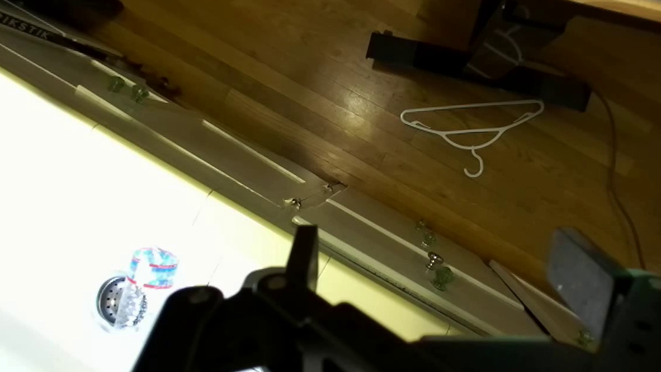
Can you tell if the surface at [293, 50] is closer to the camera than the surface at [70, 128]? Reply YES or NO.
NO

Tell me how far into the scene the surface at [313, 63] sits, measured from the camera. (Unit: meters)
1.38 m

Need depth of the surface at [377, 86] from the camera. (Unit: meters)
1.36 m

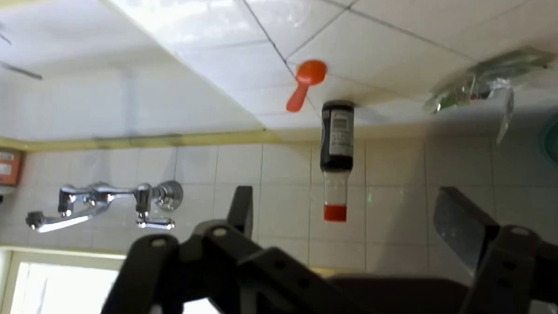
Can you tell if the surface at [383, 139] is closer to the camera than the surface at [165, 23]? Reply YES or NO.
NO

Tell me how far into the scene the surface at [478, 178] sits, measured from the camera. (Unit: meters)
0.62 m

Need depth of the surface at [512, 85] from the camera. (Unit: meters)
0.39 m

